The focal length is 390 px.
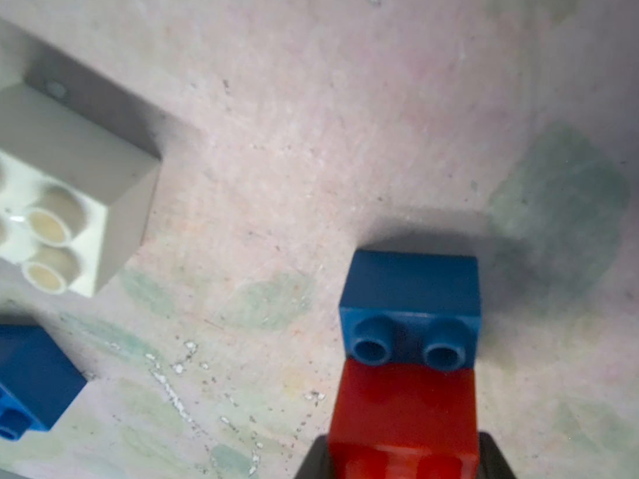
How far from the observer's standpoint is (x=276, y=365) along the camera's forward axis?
144mm

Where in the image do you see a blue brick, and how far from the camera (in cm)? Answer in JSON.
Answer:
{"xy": [410, 289], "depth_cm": 8.9}

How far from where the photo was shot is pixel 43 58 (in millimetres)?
97

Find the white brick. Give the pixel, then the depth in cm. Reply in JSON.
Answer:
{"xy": [27, 189], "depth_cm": 9.2}

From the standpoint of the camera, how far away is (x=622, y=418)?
11.8 centimetres

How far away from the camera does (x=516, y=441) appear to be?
0.138 meters

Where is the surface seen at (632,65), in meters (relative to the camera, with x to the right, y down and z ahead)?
(0.057, -0.030, 0.062)

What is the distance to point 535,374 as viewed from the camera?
0.115 m

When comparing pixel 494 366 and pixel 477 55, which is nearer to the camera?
pixel 477 55

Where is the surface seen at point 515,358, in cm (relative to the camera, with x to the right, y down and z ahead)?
(6.0, 3.4, 11.3)

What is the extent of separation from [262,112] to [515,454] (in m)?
0.145

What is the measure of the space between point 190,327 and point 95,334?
3.9cm

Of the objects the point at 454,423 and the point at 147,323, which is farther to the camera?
the point at 147,323

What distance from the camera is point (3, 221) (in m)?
0.100

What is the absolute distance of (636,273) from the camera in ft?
0.281

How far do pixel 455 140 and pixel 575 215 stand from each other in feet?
0.108

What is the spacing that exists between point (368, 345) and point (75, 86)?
0.281 feet

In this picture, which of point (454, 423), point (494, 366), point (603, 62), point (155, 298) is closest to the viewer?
point (603, 62)

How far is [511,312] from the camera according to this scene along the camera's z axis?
0.103m
